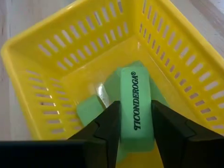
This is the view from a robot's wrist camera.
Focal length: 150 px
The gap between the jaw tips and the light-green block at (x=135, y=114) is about 0.5 inches.
